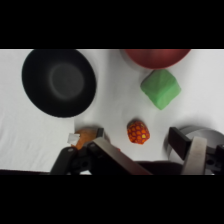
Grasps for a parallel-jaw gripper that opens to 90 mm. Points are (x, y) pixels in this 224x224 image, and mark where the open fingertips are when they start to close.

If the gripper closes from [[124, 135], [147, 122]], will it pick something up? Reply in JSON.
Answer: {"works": true}

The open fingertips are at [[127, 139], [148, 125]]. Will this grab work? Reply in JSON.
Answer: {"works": true}

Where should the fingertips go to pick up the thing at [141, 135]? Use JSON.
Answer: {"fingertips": [[124, 137], [150, 126]]}

